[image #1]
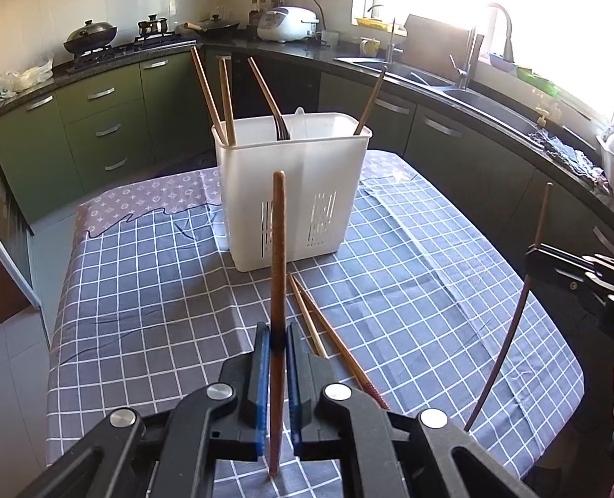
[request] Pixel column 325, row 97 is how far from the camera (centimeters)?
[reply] Estimated at 108.1 centimeters.
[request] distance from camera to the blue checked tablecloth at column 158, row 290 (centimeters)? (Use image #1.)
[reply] Estimated at 31.5 centimeters.
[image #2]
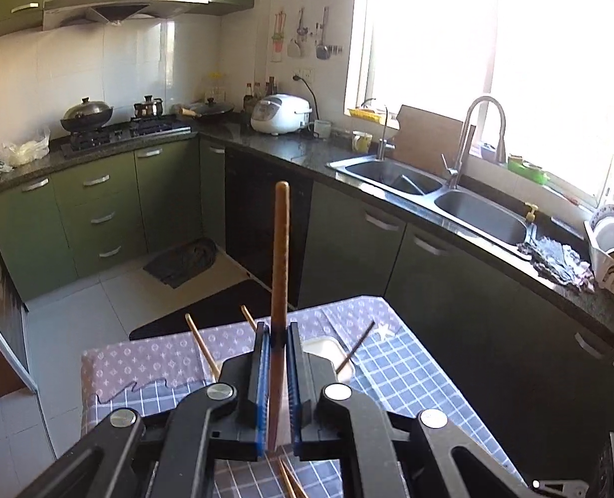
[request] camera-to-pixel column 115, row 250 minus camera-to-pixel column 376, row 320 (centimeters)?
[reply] Just about 94.4 centimeters.
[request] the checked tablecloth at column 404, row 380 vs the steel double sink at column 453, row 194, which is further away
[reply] That's the steel double sink.
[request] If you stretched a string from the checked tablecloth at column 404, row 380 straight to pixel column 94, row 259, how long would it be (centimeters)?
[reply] I'd say 171.0 centimeters.
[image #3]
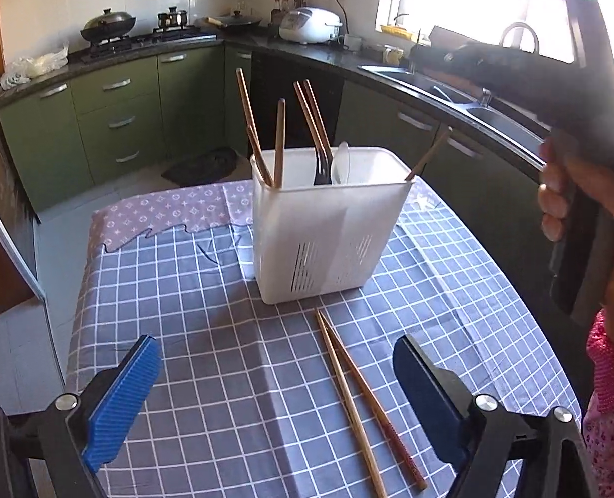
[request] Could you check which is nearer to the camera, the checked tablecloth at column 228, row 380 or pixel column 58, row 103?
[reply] Closer: the checked tablecloth at column 228, row 380
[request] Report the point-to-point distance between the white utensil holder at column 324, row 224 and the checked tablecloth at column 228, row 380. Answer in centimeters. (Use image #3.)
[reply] I get 17.2 centimeters.
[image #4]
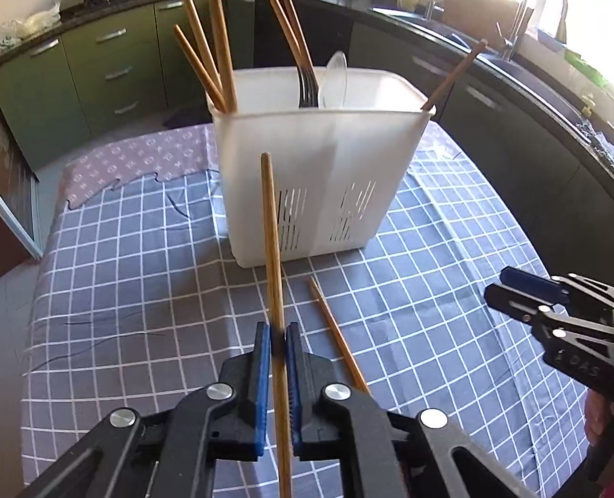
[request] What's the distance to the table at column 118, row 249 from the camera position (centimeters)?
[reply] Maybe 26.8 centimeters.
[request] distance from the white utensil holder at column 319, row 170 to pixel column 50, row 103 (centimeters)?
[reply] That's roughly 162.4 centimeters.
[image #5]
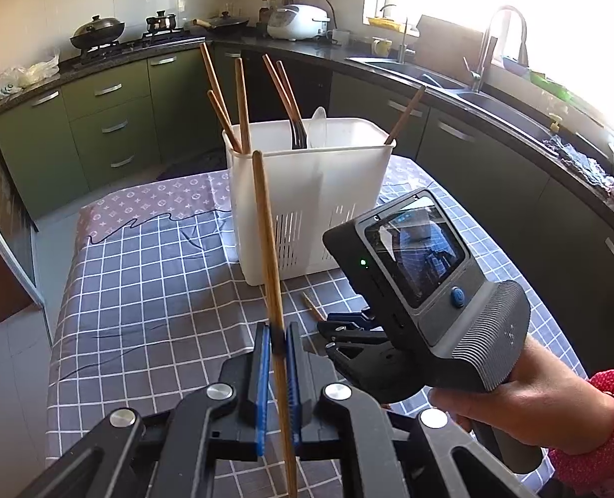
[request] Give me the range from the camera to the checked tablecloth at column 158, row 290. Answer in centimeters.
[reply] Around 30.9 centimeters.
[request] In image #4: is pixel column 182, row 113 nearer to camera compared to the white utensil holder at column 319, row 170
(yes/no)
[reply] no
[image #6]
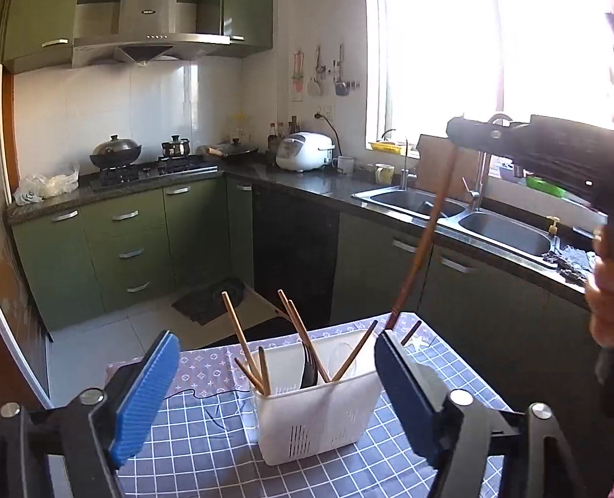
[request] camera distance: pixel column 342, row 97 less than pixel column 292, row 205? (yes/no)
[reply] no
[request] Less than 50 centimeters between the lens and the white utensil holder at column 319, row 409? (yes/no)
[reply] yes
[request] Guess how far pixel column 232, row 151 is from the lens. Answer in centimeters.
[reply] Estimated at 186.9 centimeters.
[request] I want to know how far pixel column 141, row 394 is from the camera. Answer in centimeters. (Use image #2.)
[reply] It's roughly 39.2 centimeters from the lens.
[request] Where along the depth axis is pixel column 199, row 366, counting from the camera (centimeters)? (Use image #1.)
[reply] It's about 25.9 centimeters away.
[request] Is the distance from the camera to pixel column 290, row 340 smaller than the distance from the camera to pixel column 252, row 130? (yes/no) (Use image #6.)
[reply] yes
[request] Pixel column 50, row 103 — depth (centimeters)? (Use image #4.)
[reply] The depth is 99.0 centimeters.
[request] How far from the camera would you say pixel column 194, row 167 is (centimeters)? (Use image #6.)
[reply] I'd estimate 172.5 centimeters.
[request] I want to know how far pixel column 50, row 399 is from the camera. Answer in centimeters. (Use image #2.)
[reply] Its depth is about 87.3 centimeters.
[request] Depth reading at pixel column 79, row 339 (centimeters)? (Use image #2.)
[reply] 119.1 centimeters from the camera.
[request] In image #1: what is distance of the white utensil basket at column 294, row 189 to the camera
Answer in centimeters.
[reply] The depth is 28.8 centimeters.
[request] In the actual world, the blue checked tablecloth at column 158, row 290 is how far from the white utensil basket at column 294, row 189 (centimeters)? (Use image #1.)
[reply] ~18.6 centimeters
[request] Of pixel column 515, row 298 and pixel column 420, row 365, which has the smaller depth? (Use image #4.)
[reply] Pretty sure it's pixel column 515, row 298.
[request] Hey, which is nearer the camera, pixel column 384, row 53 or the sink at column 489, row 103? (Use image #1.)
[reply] The sink at column 489, row 103, it seems.
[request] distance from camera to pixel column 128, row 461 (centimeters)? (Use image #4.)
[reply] Somewhere near 4.9 centimeters.
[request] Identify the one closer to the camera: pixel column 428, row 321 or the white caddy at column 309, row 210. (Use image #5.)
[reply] Pixel column 428, row 321 is closest.
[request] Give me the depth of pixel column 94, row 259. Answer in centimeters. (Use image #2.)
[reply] Maybe 146.7 centimeters.
